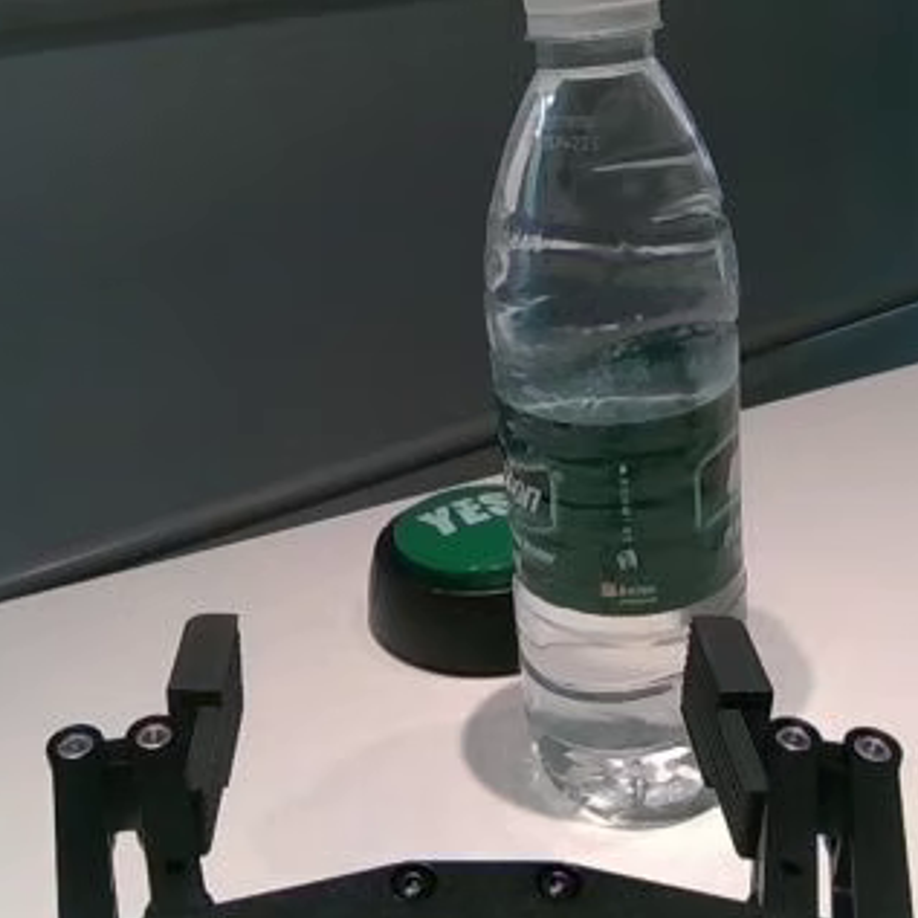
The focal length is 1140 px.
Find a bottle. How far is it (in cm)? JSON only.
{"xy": [609, 247], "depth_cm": 25.7}
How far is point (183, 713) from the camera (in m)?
0.15
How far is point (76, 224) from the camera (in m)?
0.86
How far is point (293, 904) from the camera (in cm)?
10.4
